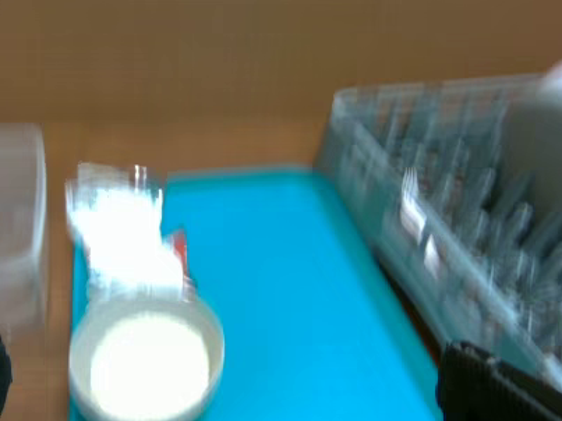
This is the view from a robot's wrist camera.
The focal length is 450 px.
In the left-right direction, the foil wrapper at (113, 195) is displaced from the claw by 0.115 metres left.
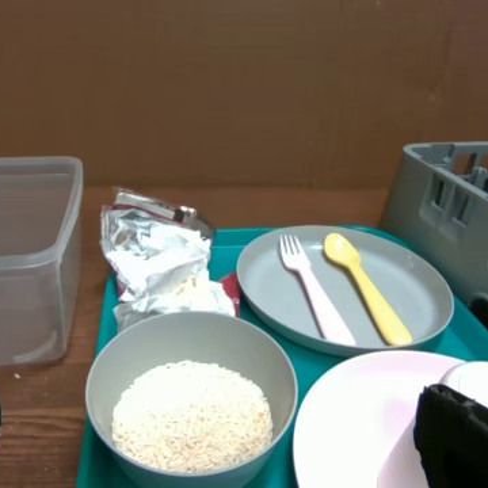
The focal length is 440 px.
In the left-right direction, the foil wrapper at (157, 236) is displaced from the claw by 0.045 metres left.
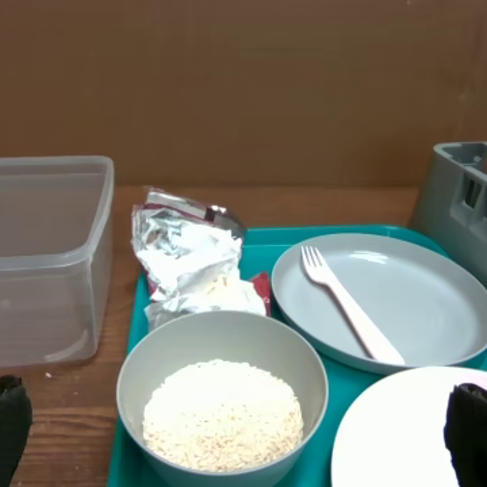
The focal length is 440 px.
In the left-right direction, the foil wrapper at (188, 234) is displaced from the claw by 0.046 metres left.
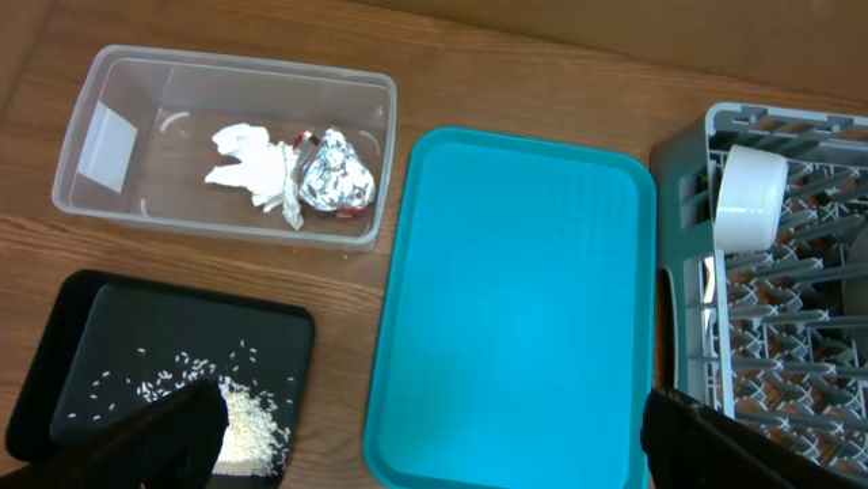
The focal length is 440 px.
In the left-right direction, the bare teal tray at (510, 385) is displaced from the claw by 0.083 metres right.
